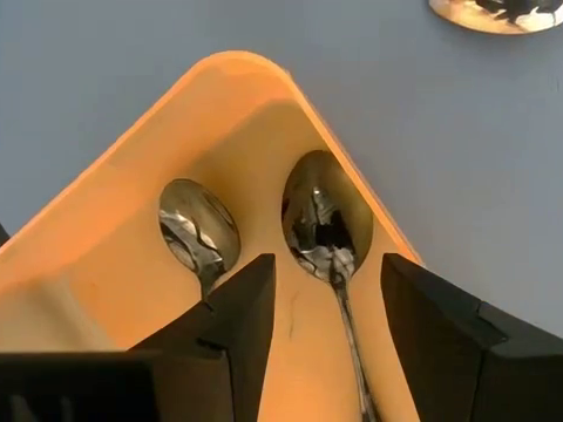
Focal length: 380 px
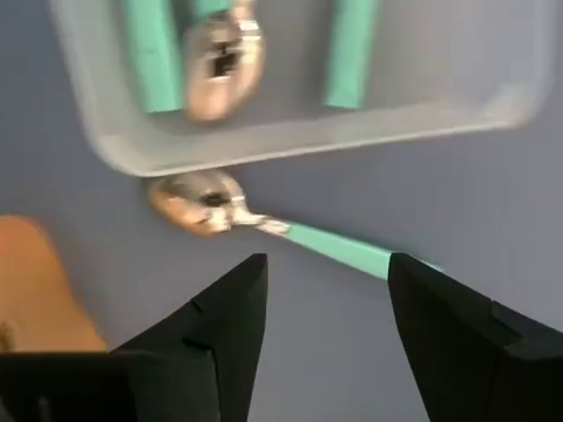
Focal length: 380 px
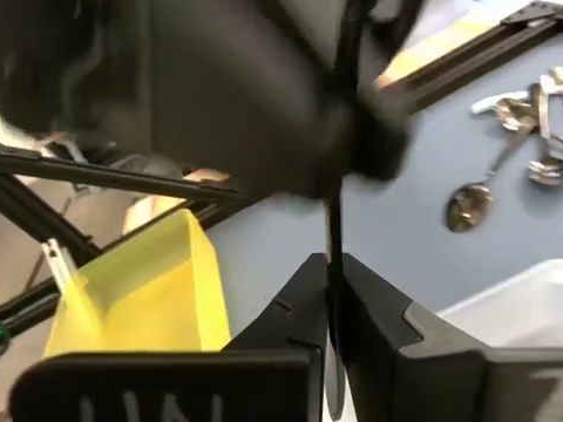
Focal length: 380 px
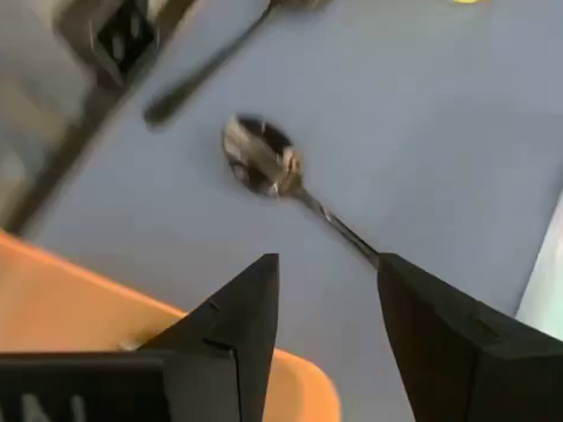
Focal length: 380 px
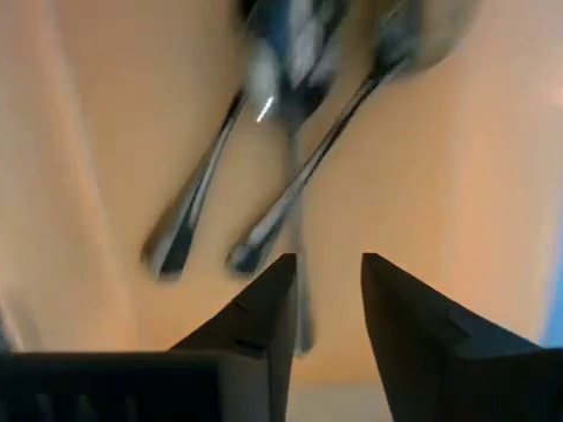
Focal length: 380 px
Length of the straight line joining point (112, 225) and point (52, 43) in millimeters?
80 mm
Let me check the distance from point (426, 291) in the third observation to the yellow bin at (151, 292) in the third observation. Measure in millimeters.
348 mm
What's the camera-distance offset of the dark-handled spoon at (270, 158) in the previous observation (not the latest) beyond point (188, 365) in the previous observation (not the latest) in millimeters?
190 mm
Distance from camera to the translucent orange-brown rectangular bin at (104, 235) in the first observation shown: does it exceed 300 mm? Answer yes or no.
no
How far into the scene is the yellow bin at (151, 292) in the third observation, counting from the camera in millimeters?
508 mm
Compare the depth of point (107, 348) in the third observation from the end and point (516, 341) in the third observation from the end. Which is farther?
point (107, 348) in the third observation from the end
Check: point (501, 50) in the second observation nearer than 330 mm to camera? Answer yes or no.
yes
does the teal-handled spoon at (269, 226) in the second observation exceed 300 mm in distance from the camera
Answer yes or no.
no
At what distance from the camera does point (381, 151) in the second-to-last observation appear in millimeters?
229 mm
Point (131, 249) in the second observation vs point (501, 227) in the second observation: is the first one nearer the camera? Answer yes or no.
yes
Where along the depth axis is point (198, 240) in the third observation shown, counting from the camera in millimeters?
461 mm
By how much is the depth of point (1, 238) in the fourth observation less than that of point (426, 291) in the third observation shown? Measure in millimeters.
144 mm
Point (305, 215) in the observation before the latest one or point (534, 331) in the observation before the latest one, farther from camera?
point (305, 215) in the observation before the latest one
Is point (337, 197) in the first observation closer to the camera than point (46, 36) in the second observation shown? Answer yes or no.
yes
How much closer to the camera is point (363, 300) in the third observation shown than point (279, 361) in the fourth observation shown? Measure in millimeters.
119 mm
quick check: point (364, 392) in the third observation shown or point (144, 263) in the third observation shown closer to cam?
point (364, 392) in the third observation shown
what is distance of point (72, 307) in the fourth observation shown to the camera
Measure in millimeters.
204 mm
